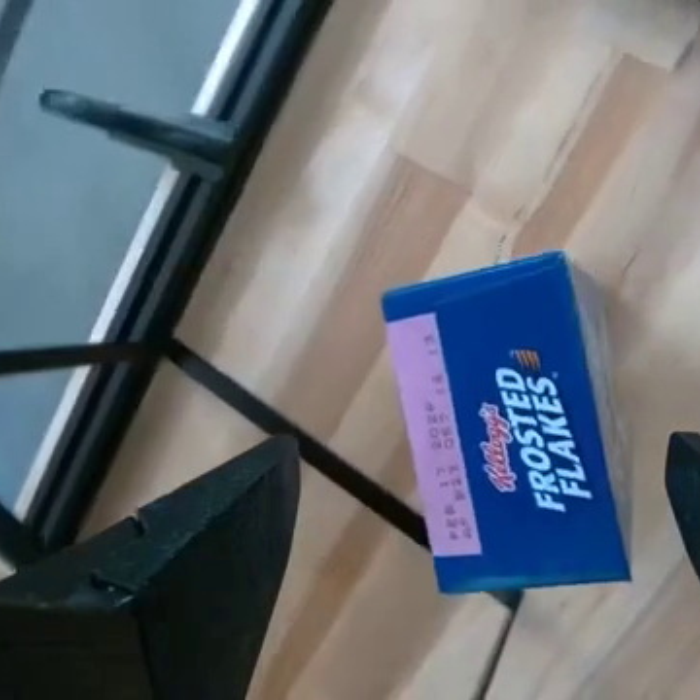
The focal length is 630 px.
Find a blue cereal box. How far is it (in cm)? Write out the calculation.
Pixel: (498, 337)
Edge pixels: (484, 268), (541, 584)
Size in pixels = sqrt((541 - 484)^2 + (584 - 268)^2) = 321 px
Real size ≈ 7.0 cm
Depth = focal length * real size / size in pixels = 630 * 7.0 / 321 = 13.7 cm
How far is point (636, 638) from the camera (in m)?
0.25
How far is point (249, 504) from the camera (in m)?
0.08
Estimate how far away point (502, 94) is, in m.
0.26
